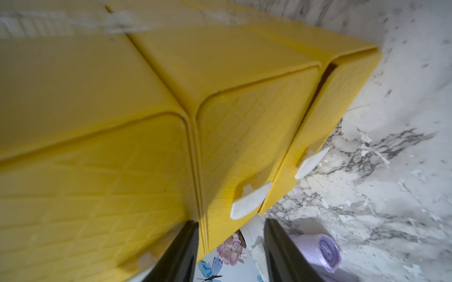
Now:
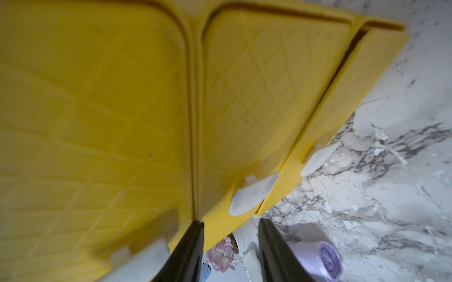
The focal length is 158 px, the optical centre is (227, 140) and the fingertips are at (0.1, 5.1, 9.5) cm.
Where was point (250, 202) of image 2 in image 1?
[248, 207]
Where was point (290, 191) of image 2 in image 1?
[290, 189]
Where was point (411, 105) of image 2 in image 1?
[389, 112]
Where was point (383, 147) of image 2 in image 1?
[368, 149]
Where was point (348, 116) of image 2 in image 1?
[336, 122]
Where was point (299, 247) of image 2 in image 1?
[300, 240]
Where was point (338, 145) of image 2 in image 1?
[329, 147]
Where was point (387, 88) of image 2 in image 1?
[368, 96]
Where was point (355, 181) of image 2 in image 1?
[347, 179]
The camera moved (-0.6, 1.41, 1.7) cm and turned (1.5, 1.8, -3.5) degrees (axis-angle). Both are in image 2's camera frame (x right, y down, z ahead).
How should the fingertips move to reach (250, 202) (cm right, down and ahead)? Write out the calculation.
In image 1: (248, 207)
Lens distortion: small, but non-square pixels can throw off triangulation
Depth ≈ 11.6 cm
Right of the camera ≈ 1.7 cm
Down from the camera ≈ 4.3 cm
From the fingertips = (right, down, depth) − fingertips = (1.7, 4.3, 11.6) − (0.1, 5.1, 9.5) = (1.6, -0.8, 2.1) cm
Between the fingers? no
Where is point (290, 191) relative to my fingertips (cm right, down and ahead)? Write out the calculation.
In image 1: (290, 189)
Lens distortion: small
With the camera's turn undone = (290, 189) rotated by (-1.5, -1.8, 3.5) degrees = (282, 197)
Disparity in x = 282 − 290 = -8 px, too small to triangulate
Depth ≈ 21.6 cm
Right of the camera ≈ 8.7 cm
Down from the camera ≈ 6.6 cm
From the fingertips = (right, down, depth) − fingertips = (8.7, 6.6, 21.6) − (0.1, 5.1, 9.5) = (8.6, 1.5, 12.1) cm
Between the fingers? no
